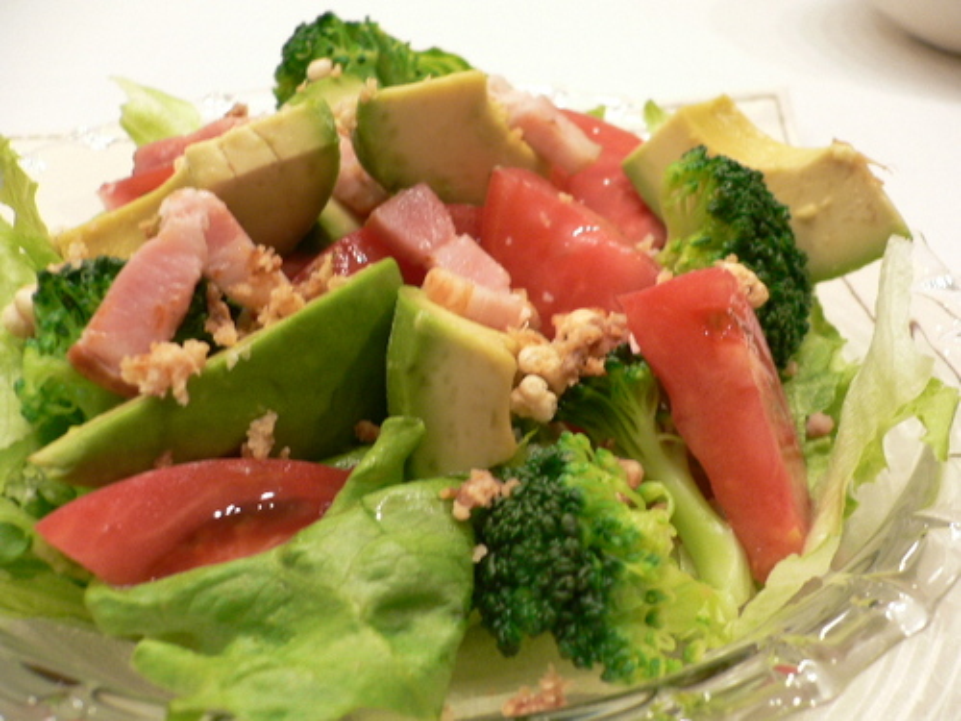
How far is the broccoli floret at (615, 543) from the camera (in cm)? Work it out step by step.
Endpoints: (579, 433), (580, 669)
Physical span ≈ 4.4 cm
Apparent span = sqrt((580 - 579)^2 + (669 - 433)^2) = 236 px
Focal length ≈ 970 px
Distance from the camera = focal length * physical span / apparent span = 970 * 4.4 / 236 = 18.1 cm
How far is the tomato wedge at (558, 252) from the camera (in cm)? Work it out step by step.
Endpoints: (508, 168), (610, 310)
Physical span ≈ 4.1 cm
Apparent span = sqrt((610 - 508)^2 + (310 - 168)^2) = 175 px
Distance from the camera = focal length * physical span / apparent span = 970 * 4.1 / 175 = 22.7 cm
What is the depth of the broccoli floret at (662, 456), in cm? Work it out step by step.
Endpoints: (572, 386), (751, 595)
Physical span ≈ 5.6 cm
Apparent span = sqrt((751 - 572)^2 + (595 - 386)^2) = 275 px
Distance from the camera = focal length * physical span / apparent span = 970 * 5.6 / 275 = 19.8 cm
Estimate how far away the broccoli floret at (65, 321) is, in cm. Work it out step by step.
Endpoints: (28, 339), (208, 339)
Physical span ≈ 4.0 cm
Apparent span = 208 - 28 = 180 px
Distance from the camera = focal length * physical span / apparent span = 970 * 4.0 / 180 = 21.6 cm
